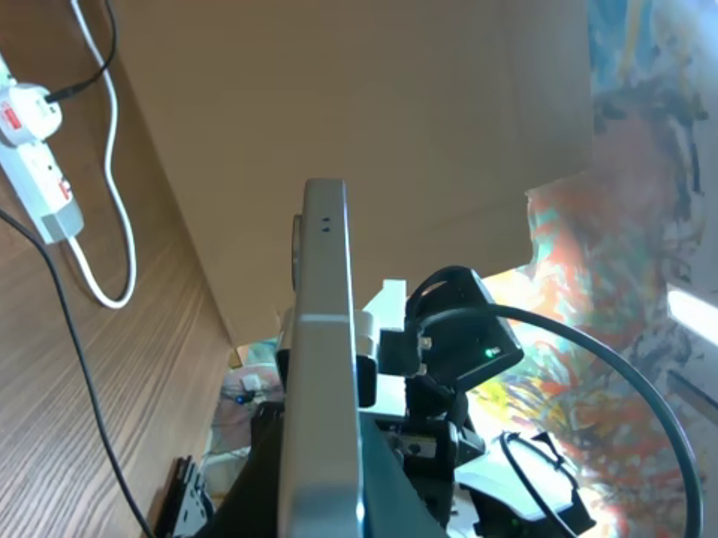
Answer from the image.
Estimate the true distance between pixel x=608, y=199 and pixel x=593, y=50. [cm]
approx 72.8 cm

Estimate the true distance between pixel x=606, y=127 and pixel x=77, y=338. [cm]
approx 256.6 cm

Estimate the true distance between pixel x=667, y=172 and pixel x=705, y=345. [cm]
approx 110.1 cm

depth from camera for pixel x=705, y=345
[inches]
115.6 in from the camera.

